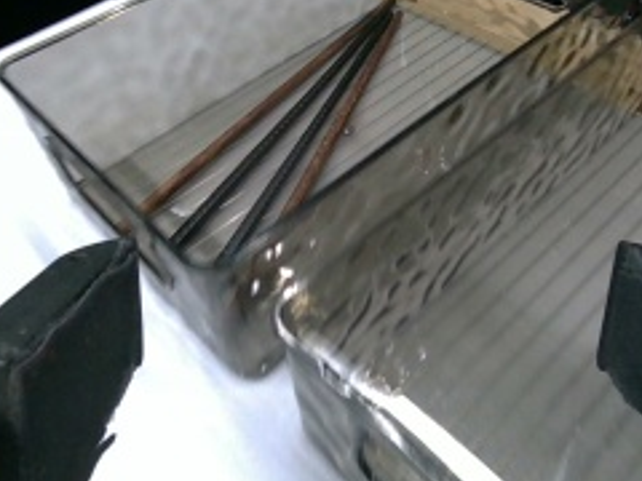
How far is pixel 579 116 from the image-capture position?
0.794 feet

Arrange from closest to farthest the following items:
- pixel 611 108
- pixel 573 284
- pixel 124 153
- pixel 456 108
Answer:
pixel 456 108, pixel 573 284, pixel 611 108, pixel 124 153

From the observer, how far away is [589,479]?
19.6cm

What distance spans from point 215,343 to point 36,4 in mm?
481

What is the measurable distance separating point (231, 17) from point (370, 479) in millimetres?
243

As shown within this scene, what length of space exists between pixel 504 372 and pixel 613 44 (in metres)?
0.13

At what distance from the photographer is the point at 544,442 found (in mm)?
204

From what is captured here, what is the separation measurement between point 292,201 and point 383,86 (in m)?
0.10

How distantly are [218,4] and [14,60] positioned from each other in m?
0.11

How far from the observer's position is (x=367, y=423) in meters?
0.14

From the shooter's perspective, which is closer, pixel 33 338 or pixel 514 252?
pixel 33 338

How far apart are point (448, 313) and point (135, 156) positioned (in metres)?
0.18

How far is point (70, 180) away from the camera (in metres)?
0.25

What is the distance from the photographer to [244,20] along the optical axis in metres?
0.32

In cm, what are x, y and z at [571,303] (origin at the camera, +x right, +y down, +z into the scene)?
(10.1, 2.5, 23.7)

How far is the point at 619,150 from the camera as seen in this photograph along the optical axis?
28.8 cm

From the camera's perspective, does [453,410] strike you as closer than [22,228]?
Yes

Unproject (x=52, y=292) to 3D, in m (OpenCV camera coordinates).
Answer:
(-0.034, 0.007, 0.074)

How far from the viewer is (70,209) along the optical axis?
0.29 metres

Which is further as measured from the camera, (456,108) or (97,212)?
(97,212)

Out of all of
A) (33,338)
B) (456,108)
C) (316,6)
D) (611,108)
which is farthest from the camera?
(316,6)

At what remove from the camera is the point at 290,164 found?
295 mm

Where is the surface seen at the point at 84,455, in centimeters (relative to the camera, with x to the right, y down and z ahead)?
(-3.0, 2.7, 7.3)
